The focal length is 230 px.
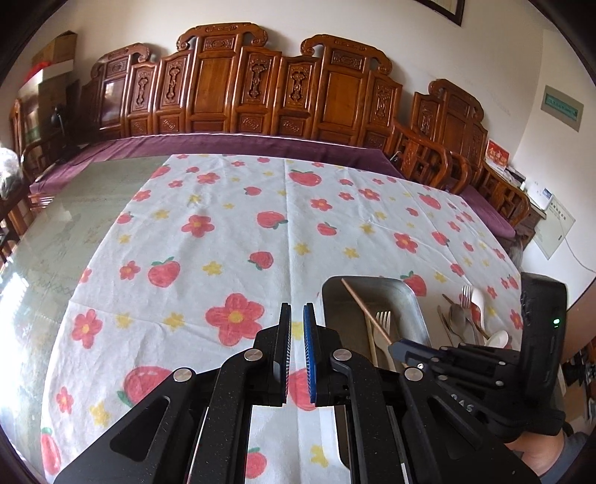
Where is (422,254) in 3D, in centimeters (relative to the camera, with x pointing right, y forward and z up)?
(24.5, 40.4, -0.1)

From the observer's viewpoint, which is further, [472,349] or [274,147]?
[274,147]

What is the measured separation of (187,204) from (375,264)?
1.173 feet

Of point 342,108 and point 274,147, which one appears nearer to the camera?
point 274,147

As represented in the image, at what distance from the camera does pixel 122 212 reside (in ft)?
1.158

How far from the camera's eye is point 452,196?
67.9 centimetres

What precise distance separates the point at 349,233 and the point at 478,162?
5.266ft

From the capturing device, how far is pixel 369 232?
0.420m

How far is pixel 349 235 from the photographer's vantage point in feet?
1.319

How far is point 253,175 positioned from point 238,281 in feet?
1.003

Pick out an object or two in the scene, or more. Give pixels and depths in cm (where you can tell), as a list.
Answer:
- tray [414,302]: 25.1 cm
- brown chopstick [368,314]

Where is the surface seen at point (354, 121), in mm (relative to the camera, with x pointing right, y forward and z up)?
(313, 1093, 734)

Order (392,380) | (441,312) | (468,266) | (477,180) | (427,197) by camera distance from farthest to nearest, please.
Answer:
1. (477,180)
2. (427,197)
3. (468,266)
4. (441,312)
5. (392,380)

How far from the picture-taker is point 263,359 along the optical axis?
0.255 feet

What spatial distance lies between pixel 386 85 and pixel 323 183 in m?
1.010

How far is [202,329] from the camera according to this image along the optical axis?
23.9 cm

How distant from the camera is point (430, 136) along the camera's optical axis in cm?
113.4

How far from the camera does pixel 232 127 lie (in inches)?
42.04
